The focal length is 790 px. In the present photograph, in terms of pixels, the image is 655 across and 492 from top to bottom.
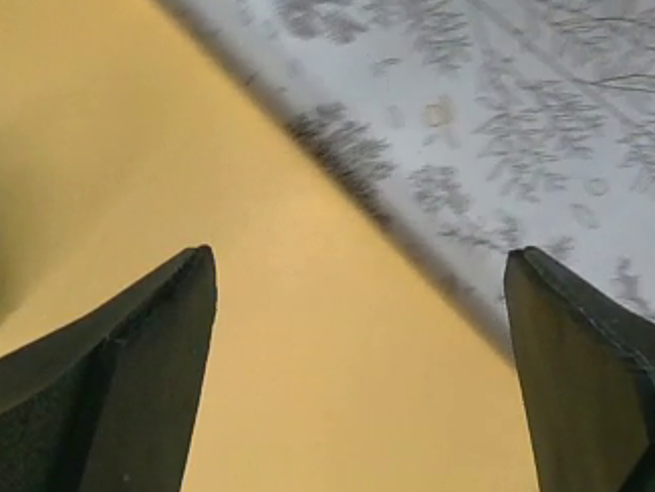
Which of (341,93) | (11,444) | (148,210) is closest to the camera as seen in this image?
(11,444)

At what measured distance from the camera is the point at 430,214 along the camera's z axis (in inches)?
11.28

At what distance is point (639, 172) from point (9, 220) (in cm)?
23.9

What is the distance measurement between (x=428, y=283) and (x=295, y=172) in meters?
0.063

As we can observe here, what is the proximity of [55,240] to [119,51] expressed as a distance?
0.268 ft

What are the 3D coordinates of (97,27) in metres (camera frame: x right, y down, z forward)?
(-0.083, -0.079, 0.283)

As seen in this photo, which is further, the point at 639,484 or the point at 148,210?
the point at 148,210

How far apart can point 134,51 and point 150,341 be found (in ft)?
0.654

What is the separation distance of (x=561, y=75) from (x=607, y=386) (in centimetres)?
19.3

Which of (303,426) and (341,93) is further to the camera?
(303,426)

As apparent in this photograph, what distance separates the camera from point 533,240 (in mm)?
283

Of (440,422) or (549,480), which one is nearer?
(549,480)

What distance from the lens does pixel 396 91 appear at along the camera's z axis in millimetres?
274

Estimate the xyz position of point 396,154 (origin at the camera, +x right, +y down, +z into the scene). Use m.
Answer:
(0.025, -0.033, 0.281)

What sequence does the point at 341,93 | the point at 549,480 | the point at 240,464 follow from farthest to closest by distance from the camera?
1. the point at 240,464
2. the point at 341,93
3. the point at 549,480

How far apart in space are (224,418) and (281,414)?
2.4 cm

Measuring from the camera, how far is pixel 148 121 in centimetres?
29.2

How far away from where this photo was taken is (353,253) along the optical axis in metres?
0.295

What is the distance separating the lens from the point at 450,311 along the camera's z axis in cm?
29.5

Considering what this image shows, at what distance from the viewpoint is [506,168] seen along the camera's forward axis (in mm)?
276

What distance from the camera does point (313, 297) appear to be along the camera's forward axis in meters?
0.304

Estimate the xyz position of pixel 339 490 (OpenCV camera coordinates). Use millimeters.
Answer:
(5, 98, 330)

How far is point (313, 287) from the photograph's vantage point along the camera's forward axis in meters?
0.302
